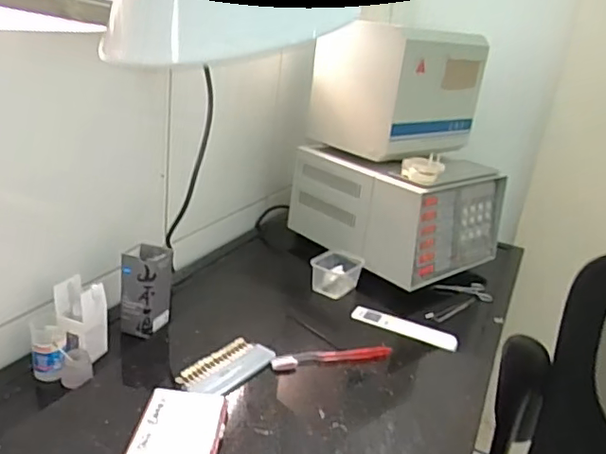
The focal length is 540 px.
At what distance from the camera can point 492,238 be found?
1240 mm

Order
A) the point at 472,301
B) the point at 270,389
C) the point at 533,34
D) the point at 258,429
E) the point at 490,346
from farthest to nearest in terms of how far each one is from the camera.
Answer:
the point at 533,34, the point at 472,301, the point at 490,346, the point at 270,389, the point at 258,429

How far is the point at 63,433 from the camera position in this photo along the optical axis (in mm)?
632

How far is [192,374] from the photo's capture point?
2.420ft

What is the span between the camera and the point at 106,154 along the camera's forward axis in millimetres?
938

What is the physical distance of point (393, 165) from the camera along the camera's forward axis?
1069 mm

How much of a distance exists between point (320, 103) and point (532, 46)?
0.615 meters

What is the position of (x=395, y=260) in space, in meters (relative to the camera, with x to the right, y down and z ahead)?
(0.178, 0.065, 1.055)

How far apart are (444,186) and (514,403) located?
16.85 inches

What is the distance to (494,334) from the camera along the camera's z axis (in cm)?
99.5

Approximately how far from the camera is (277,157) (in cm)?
133.1

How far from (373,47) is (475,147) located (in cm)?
60.0

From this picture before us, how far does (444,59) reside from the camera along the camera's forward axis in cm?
105.5

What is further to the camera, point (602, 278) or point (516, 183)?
point (516, 183)

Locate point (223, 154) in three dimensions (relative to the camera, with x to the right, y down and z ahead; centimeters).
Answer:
(-18.1, -16.5, 124.0)

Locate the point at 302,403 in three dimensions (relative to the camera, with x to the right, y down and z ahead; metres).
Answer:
(-0.001, 0.231, 0.713)

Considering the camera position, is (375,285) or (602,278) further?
(375,285)

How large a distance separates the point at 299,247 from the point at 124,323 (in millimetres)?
589

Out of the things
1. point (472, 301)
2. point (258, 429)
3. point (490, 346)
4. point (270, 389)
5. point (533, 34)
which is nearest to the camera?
point (258, 429)

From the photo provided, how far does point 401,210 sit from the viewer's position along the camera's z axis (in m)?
1.032

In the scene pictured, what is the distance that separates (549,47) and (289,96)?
659 mm

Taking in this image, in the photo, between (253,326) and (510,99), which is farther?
(510,99)

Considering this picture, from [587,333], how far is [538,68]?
2.763 feet
